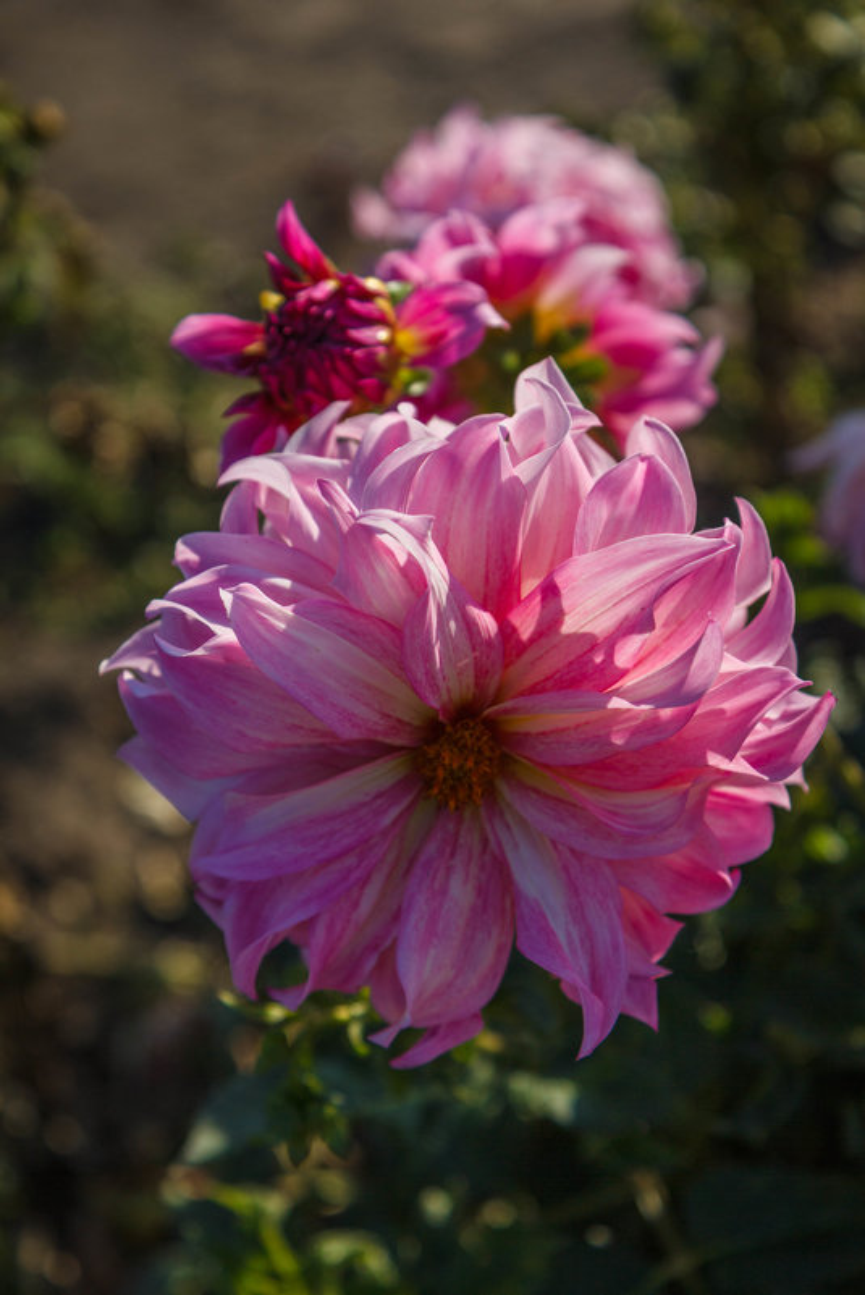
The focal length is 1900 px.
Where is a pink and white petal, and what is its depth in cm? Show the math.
Position in the image: (568, 920)
Edges: (500, 804), (613, 1024)
Span in pixels = √((613 - 500)² + (1024 - 804)²) = 247 px
Physical span ≈ 5.8 cm
Distance from the camera = focal length · physical span / span in pixels = 1900 · 5.8 / 247 = 44.6 cm
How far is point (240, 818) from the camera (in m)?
0.460
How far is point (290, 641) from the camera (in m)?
0.437
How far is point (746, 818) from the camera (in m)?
0.463
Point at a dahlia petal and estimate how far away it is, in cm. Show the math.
Position in the image: (611, 610)
Edges: (505, 665), (734, 548)
Span in pixels = √((734 - 505)² + (665 - 548)²) = 257 px
Physical span ≈ 6.0 cm
Distance from the camera = focal length · physical span / span in pixels = 1900 · 6.0 / 257 = 44.4 cm
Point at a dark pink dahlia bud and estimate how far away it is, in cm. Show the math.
Position in the image: (330, 341)
Edges: (188, 358), (489, 306)
Span in pixels = √((489 - 188)² + (358 - 306)²) = 305 px
Physical span ≈ 8.0 cm
Distance from the camera = focal length · physical span / span in pixels = 1900 · 8.0 / 305 = 49.8 cm
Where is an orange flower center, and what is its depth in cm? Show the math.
Position in the image: (459, 763)
Edges: (440, 804), (482, 720)
Span in pixels = √((482 - 440)² + (804 - 720)²) = 94 px
Physical span ≈ 2.3 cm
Distance from the camera = focal length · physical span / span in pixels = 1900 · 2.3 / 94 = 46.5 cm
